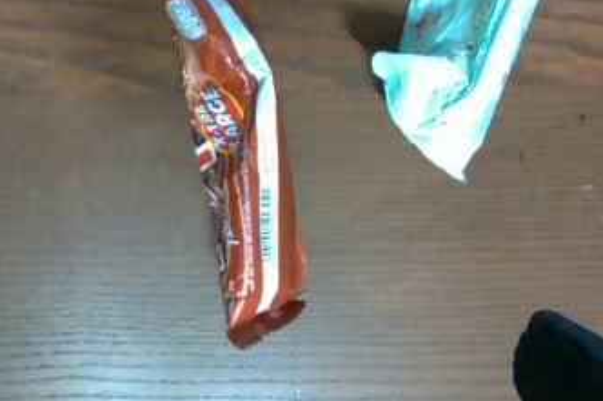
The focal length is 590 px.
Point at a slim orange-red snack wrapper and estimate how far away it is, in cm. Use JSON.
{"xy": [231, 93], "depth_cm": 25.8}
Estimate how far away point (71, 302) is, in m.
0.274
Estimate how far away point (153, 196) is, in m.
0.279
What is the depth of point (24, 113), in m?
0.275
